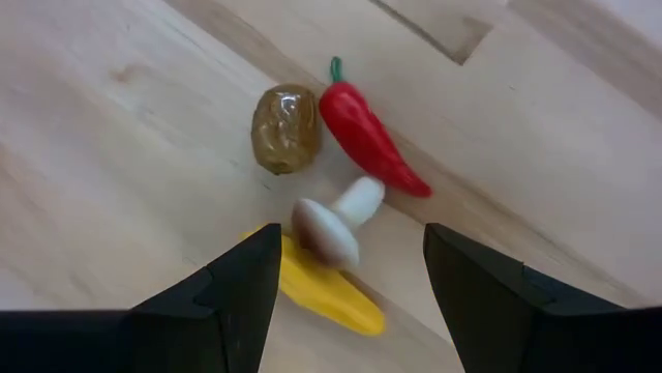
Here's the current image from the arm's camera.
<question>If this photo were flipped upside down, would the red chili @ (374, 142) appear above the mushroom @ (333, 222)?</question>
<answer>no</answer>
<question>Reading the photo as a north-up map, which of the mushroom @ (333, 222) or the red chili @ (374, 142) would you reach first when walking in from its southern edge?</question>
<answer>the mushroom</answer>
